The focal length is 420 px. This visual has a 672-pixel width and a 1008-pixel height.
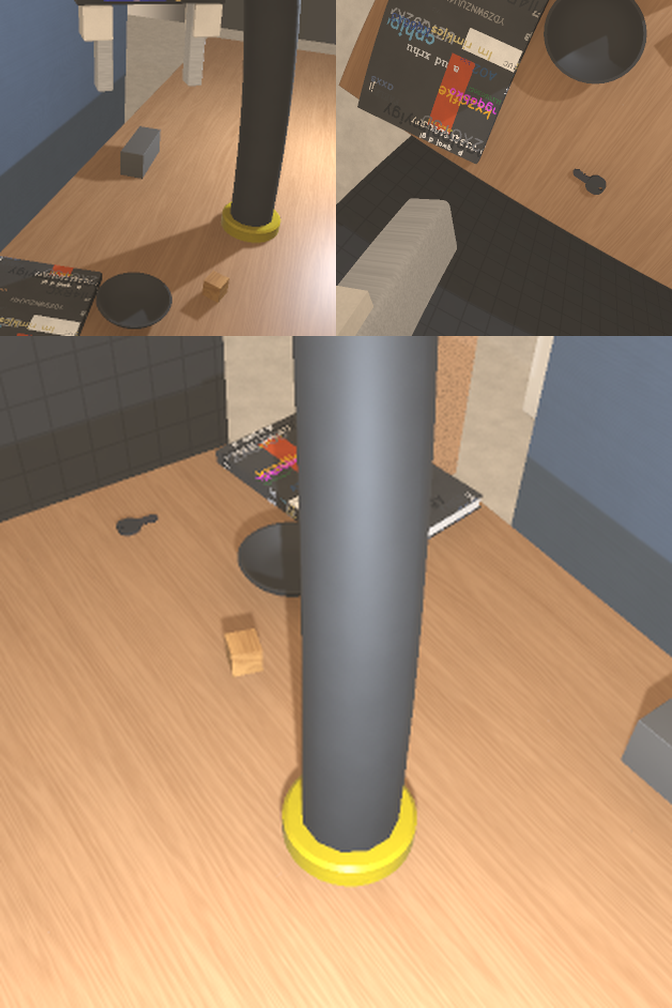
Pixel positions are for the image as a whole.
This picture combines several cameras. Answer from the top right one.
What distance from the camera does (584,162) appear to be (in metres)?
0.43

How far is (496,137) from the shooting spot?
43.6 centimetres

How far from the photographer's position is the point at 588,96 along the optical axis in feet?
1.30

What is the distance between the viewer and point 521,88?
409 mm

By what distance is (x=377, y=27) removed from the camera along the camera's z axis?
0.42 metres

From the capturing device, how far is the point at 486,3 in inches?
14.51

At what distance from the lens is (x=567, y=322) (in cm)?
80.4
